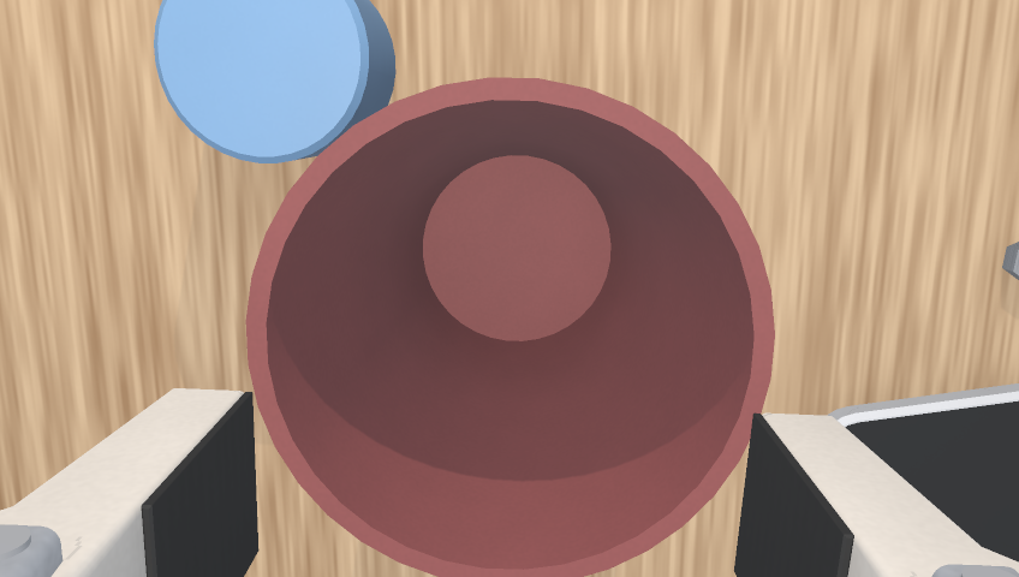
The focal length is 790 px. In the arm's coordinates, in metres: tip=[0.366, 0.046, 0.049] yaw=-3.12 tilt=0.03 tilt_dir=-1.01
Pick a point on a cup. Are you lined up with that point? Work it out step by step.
Cup: at (510, 331)
Where the gripper would land: (513, 298)
Error right in the image ≈ 0.000 m
Error up in the image ≈ -0.009 m
Image right, in the arm's axes = (cos(yaw), sin(yaw)) = (cos(-3.12), sin(-3.12)) = (-1.000, -0.022)
Image up, in the arm's axes = (-sin(yaw), cos(yaw)) = (0.022, -1.000)
Move = error right × image right + error up × image up = 0.000 × (-1.000, -0.022) + (-0.009) × (0.022, -1.000) = (0.000, 0.009) m
Goal = tip + move = (0.366, 0.046) + (0.000, 0.009) = (0.366, 0.055) m
Distance to move = √(0.000² + 0.009²) = 0.009 m
Lined up (within 0.02 m)? 0.009 < 0.02, so yes
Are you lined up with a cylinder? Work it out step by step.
Cylinder: at (273, 72)
Where the gripper would land: (513, 298)
Error right in the image ≈ -0.051 m
Error up in the image ≈ 0.052 m
Image right, in the arm's axes = (cos(yaw), sin(yaw)) = (cos(-3.12), sin(-3.12)) = (-1.000, -0.022)
Image up, in the arm's axes = (-sin(yaw), cos(yaw)) = (0.022, -1.000)
Move = error right × image right + error up × image up = -0.051 × (-1.000, -0.022) + 0.052 × (0.022, -1.000) = (0.052, -0.051) m
Goal = tip + move = (0.366, 0.046) + (0.052, -0.051) = (0.418, -0.005) m
Distance to move = √(0.052² + (-0.051)²) = 0.073 m
Lined up (within 0.02 m)? 0.073 ≥ 0.02, so no
